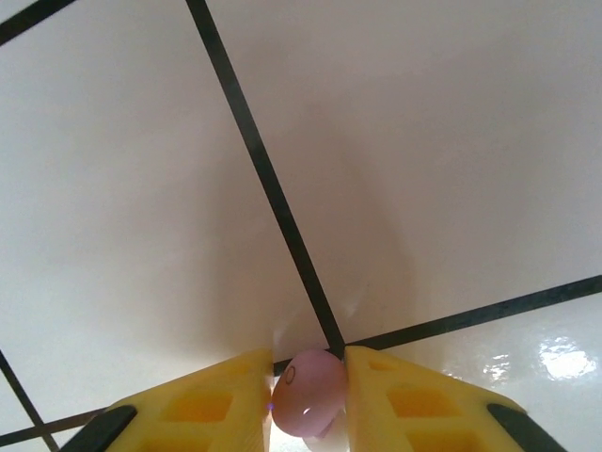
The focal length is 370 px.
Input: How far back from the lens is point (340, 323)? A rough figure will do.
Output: about 9 cm
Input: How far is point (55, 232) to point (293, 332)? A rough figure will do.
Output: about 7 cm
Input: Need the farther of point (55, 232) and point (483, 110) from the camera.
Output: point (55, 232)
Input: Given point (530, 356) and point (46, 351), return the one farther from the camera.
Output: point (46, 351)
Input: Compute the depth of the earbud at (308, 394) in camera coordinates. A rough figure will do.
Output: about 8 cm
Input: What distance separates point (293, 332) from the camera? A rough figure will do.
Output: about 9 cm
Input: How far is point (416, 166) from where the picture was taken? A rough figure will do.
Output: about 8 cm
